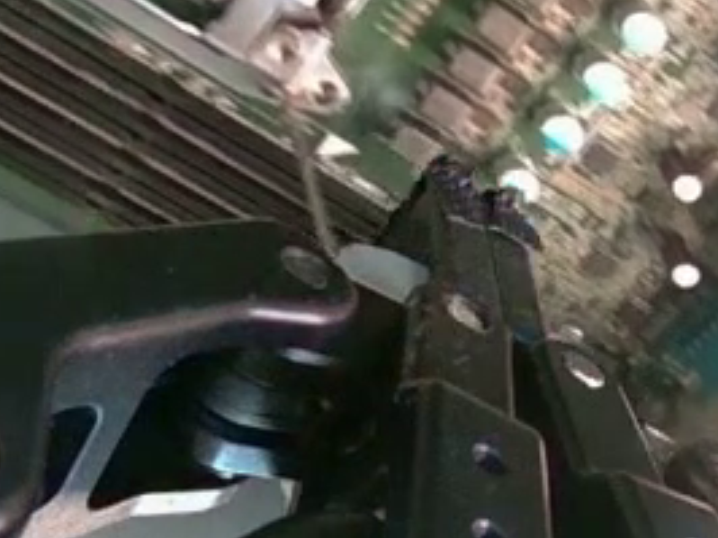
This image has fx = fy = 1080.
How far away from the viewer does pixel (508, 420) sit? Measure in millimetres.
Approx. 97 mm.
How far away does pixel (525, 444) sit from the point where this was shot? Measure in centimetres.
Approx. 9 cm.
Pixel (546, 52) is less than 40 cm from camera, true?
Yes.
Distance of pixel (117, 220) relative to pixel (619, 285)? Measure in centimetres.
Approx. 12 cm.
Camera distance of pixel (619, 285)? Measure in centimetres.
Approx. 25 cm.
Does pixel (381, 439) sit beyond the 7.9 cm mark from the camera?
Yes.
